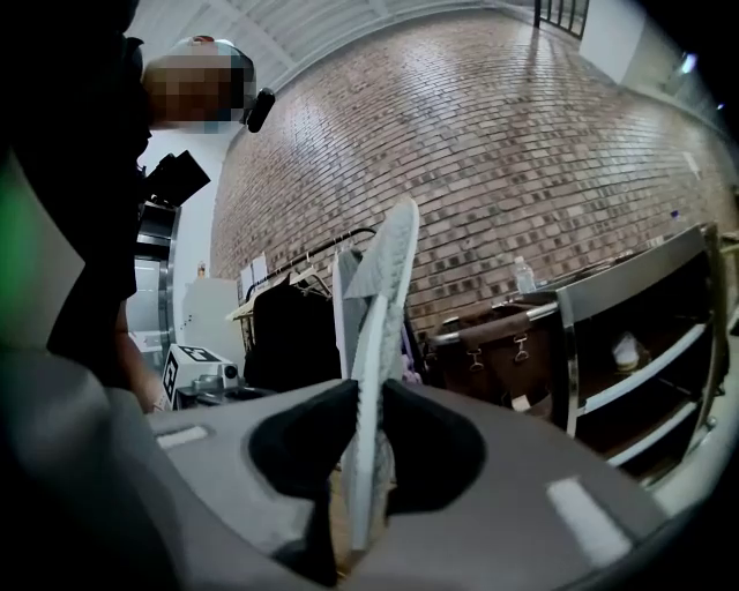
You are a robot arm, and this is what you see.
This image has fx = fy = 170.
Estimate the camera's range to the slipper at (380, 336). About 0.103 meters.
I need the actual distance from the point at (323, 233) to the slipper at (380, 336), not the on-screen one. About 1.116 meters.
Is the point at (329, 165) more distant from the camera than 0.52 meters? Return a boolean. True
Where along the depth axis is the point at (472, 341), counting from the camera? About 0.339 meters.
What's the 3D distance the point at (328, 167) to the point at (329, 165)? About 0.022 meters.
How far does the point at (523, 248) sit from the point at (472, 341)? About 0.639 meters.
